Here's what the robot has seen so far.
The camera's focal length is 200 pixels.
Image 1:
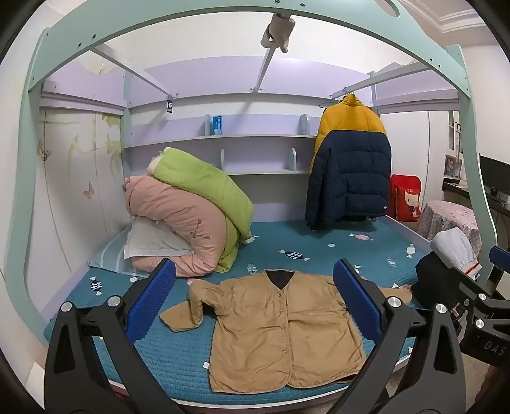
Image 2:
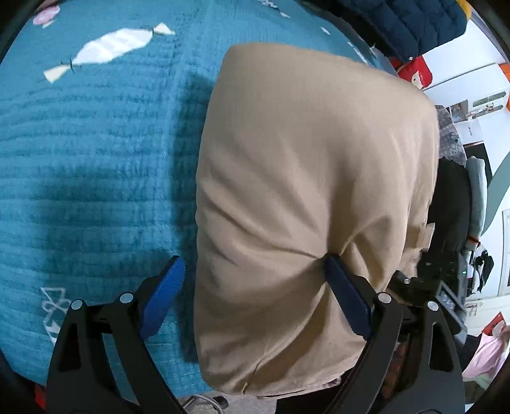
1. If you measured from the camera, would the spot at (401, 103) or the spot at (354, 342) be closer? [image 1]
the spot at (354, 342)
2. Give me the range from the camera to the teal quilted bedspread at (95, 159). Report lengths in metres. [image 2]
approx. 0.117 meters
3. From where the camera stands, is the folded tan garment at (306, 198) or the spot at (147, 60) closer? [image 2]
the folded tan garment at (306, 198)
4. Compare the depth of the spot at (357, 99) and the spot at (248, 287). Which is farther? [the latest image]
the spot at (248, 287)
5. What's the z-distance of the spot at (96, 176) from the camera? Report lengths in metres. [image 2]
approx. 0.116 meters
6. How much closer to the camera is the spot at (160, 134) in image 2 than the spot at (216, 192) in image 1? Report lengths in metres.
0.784 meters
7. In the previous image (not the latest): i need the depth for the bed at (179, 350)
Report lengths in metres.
approx. 0.457 meters
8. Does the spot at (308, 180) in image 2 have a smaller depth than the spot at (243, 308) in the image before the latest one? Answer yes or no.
yes
